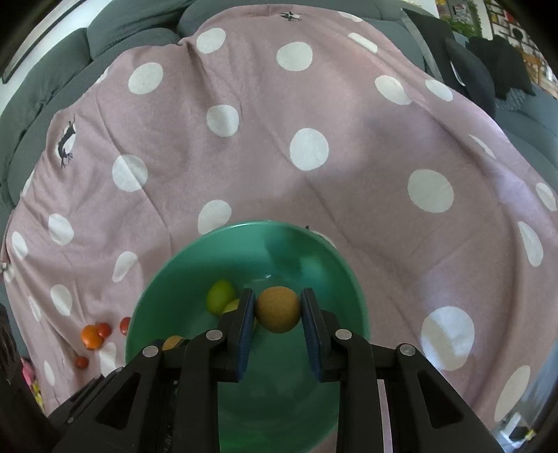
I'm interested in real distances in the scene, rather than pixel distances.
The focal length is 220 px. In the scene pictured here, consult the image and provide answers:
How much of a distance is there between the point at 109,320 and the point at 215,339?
1.209ft

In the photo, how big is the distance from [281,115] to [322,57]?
0.139 meters

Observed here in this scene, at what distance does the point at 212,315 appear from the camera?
0.225 metres

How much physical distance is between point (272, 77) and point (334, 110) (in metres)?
0.126

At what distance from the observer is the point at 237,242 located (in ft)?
0.687

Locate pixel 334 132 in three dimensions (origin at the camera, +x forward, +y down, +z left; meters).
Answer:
(0.291, -0.161, -0.085)

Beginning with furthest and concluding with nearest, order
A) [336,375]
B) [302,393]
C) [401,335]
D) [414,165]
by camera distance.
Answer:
[414,165] → [401,335] → [302,393] → [336,375]

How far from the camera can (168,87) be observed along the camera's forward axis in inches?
10.45

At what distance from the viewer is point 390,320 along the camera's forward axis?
0.610 feet

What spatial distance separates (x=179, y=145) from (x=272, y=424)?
40.9cm

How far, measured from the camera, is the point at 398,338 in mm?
171

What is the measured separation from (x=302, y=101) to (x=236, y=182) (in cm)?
18.0

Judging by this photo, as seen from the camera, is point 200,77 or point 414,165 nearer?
point 414,165

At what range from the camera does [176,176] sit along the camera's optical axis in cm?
34.1

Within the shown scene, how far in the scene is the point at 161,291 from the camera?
194 mm

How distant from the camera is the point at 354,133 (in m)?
0.280

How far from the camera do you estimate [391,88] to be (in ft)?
0.819

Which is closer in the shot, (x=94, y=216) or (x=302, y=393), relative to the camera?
(x=302, y=393)

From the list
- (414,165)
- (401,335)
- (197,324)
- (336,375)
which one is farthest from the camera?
(414,165)

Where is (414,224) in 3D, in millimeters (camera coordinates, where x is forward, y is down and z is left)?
(228, -18, -169)

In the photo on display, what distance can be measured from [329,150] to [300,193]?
0.080 meters

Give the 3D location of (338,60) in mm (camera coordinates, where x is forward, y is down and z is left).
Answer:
(263, -304, -102)

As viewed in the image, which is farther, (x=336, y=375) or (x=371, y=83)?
(x=371, y=83)
